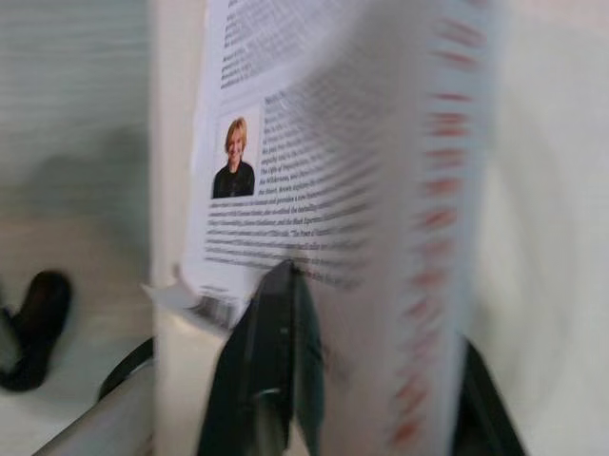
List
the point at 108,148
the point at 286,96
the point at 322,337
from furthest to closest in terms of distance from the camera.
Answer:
the point at 108,148
the point at 286,96
the point at 322,337

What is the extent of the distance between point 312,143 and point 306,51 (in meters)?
0.029

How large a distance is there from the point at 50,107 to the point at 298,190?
0.916 metres

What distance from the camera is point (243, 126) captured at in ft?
0.415

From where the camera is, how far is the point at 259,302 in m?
0.080

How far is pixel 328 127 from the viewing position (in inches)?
3.97

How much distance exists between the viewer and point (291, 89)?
115mm

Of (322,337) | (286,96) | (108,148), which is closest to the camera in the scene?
(322,337)

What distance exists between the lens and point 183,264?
0.135 m

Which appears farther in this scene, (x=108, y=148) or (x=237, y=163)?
(x=108, y=148)

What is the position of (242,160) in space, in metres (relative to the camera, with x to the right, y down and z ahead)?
(-0.020, -0.021, 0.125)

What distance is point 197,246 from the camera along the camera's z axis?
13.0cm

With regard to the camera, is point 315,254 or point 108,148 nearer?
point 315,254

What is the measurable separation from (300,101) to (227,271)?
5.8 cm

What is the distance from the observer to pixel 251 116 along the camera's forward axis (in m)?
0.124

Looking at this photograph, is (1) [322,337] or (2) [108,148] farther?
(2) [108,148]

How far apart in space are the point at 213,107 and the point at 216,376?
9.8cm

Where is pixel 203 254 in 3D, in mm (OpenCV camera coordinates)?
(-34, 10, 130)

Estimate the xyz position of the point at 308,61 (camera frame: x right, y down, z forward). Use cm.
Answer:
(0.1, -4.7, 11.0)

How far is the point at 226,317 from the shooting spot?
12.6 cm

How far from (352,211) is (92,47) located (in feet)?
3.078

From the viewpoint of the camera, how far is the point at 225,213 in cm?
12.6
